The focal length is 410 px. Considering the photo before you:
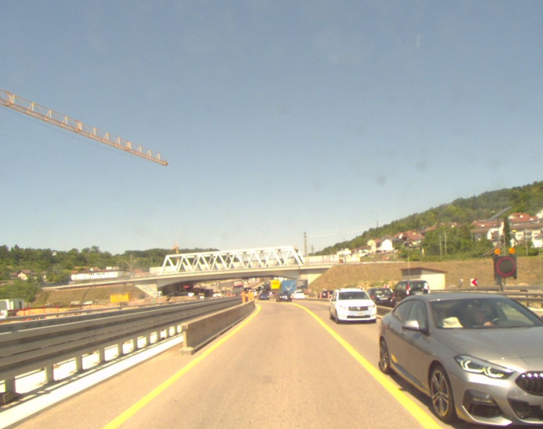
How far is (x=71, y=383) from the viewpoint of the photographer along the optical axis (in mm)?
7444

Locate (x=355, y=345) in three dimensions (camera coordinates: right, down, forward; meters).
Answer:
(2.43, 3.74, 11.28)

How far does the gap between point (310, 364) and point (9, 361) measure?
5.58 m

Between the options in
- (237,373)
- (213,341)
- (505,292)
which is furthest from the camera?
(505,292)

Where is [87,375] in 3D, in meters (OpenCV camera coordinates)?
(-3.75, 3.27, 8.13)

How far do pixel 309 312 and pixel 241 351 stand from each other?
16799mm

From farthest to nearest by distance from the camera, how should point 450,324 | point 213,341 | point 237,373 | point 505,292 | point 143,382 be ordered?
point 505,292 → point 213,341 → point 237,373 → point 143,382 → point 450,324

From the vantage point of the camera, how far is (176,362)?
9562 millimetres

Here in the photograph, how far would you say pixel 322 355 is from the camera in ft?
31.9

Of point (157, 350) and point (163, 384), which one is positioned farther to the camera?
point (157, 350)

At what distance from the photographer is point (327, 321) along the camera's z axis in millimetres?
19227

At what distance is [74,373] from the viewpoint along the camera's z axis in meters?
7.64

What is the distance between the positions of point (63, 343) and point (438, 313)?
6.35m

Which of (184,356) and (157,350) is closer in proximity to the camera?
(184,356)

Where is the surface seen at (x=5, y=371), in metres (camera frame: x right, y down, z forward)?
(-3.59, 2.12, 5.42)

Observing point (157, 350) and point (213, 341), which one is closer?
point (157, 350)

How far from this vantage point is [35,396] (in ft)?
21.1

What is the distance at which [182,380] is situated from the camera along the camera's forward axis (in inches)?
299

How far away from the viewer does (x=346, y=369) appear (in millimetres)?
7896

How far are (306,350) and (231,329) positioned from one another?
274 inches

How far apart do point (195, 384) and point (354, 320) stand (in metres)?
13.3

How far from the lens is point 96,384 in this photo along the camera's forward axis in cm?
729

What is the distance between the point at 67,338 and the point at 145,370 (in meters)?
2.27
